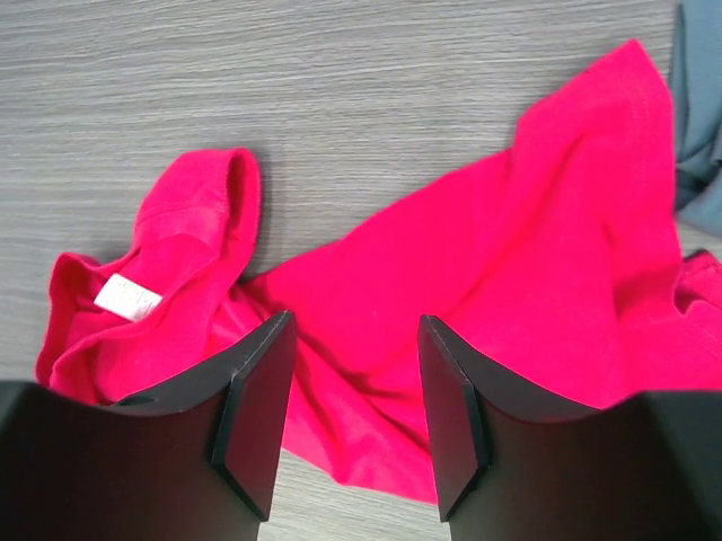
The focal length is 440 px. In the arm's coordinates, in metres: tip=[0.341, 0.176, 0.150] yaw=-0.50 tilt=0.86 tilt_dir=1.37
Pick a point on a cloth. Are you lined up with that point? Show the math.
Cloth: pixel (539, 248)
Spot straight below the gripper: (425, 287)
Offset right in the picture ≈ 0.065 m
Offset up in the picture ≈ 0.024 m
Picture right, in the arm's axes = (cos(yaw), sin(yaw)) = (cos(-0.50), sin(-0.50)) = (0.878, -0.479)
Picture up, in the arm's axes = (-sin(yaw), cos(yaw)) = (0.479, 0.878)
Move = offset right × picture right + offset up × picture up = 0.065 × (0.878, -0.479) + 0.024 × (0.479, 0.878) = (0.069, -0.010) m
Target = tip + move = (0.341, 0.176) + (0.069, -0.010) = (0.410, 0.166) m
Length of the move = √(0.069² + (-0.010)²) = 0.070 m
Lined up (within 0.02 m)? 0.070 ≥ 0.02, so no
